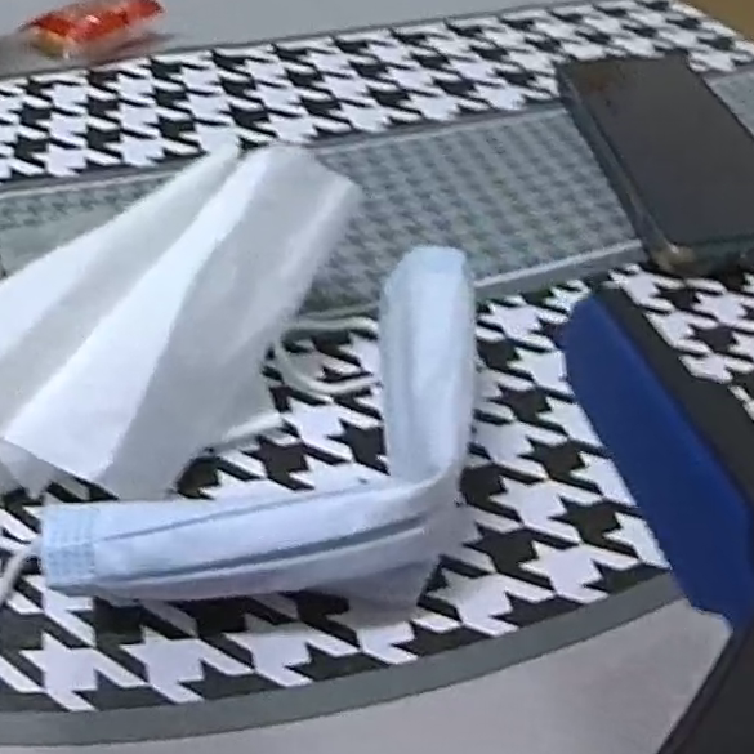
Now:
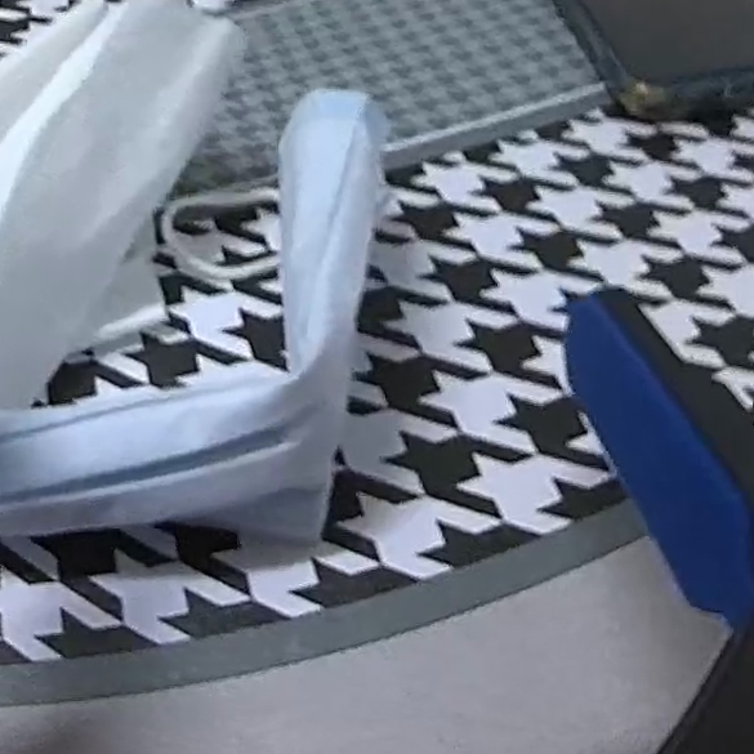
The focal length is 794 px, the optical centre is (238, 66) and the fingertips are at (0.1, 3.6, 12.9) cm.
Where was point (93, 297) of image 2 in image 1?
[224, 405]
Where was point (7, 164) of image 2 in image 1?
[166, 293]
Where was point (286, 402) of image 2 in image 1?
[421, 501]
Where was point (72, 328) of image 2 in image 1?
[204, 430]
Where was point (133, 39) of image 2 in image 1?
[274, 189]
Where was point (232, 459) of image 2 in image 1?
[374, 541]
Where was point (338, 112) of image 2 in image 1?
[443, 267]
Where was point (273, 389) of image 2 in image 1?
[413, 491]
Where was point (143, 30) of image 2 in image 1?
[282, 182]
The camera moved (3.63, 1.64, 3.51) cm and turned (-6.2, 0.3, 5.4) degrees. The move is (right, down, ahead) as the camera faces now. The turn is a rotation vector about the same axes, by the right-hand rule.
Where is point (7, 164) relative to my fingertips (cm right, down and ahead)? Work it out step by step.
In image 1: (166, 293)
Lens distortion: small
Without the rotation = (166, 293) rotated by (6.2, -0.3, -5.4) degrees = (181, 208)
Parallax in x = 181 - 7 = 174 px
Pixels from centre = 181 - 238 = -57 px
Depth = (focal length * move right - pixels from centre * move ahead) / parallax = (794 * 3.63 - (-57) * 3.51) / 174 = (2882.22 - (-200.07)) / 174 = 3082.29 / 174 = 17.7 cm
Right of the camera ≈ -5.4 cm
Down from the camera ≈ 2.3 cm
Offset = (right, down, depth) - fingertips = (-5.4, 2.3, 17.7) - (0.1, 3.6, 12.9) = (-5.5, -1.3, 4.8) cm
Between the fingers? no
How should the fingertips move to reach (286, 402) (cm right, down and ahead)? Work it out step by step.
In image 1: (421, 501)
Lens distortion: too large to triangulate
Depth by eye ≈ 11.0 cm
Right of the camera ≈ 0.7 cm
Down from the camera ≈ 5.0 cm
Offset = (right, down, depth) - fingertips = (0.7, 5.0, 11.0) - (0.1, 3.6, 12.9) = (0.6, 1.4, -1.9) cm
Between the fingers? yes
